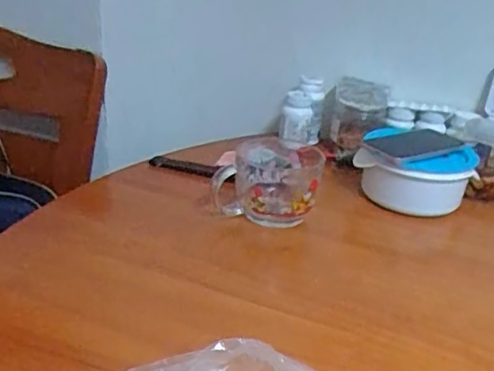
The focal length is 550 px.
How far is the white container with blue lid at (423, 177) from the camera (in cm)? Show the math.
Edge pixels: (352, 161), (479, 161)
Real span ~ 18.1 cm
Apparent span = 479 - 352 = 127 px
Depth = focal length * real span / apparent span = 550 * 18.1 / 127 = 78.4 cm
